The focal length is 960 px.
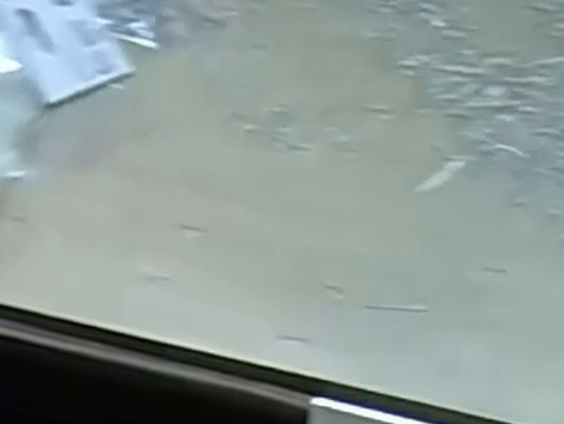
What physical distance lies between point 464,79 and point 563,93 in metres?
0.051

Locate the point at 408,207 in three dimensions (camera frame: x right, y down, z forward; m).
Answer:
(0.061, -0.002, 0.465)

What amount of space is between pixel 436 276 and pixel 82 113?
0.677 ft

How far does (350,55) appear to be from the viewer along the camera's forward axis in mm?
530

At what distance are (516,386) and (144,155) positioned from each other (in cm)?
21.1

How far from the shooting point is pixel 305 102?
0.509m

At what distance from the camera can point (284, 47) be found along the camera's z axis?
0.533 metres

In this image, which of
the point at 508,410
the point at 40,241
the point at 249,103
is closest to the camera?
the point at 508,410

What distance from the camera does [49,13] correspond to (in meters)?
0.544

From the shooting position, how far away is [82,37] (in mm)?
537

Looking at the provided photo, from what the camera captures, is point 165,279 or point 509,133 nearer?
point 165,279

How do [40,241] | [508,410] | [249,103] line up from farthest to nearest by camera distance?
[249,103]
[40,241]
[508,410]

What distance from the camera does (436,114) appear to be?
503 millimetres

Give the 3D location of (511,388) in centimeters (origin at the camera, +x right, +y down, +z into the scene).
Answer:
(9.6, 7.4, 41.1)

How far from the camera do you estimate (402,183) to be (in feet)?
1.556

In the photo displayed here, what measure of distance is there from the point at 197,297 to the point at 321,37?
182 mm

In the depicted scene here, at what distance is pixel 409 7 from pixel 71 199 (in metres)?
0.225

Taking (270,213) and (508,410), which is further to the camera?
(270,213)

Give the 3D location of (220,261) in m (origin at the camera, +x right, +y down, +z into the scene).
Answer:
(-0.029, 0.023, 0.446)

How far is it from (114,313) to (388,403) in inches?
5.01

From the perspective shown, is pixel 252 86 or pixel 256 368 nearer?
pixel 256 368

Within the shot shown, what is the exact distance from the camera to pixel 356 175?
479 mm

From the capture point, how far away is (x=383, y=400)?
41.5 cm
